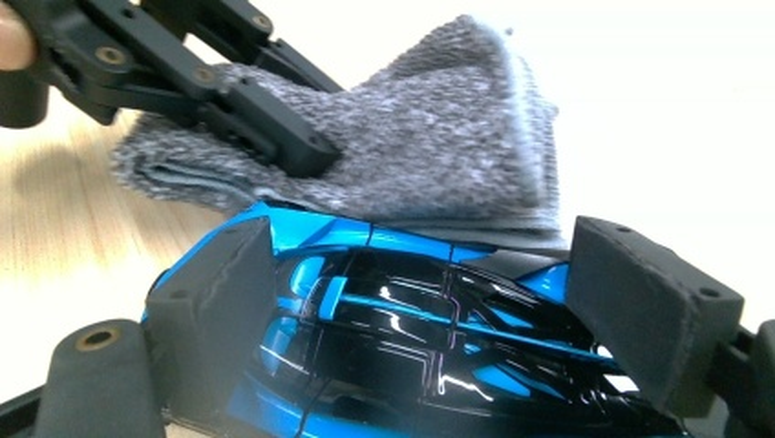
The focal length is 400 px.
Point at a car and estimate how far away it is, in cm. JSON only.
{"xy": [408, 334], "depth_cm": 7.9}
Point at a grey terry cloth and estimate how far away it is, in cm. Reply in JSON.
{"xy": [443, 172], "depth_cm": 11.4}
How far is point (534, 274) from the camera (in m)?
0.093
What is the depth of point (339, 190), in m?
0.128
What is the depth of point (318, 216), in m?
0.123
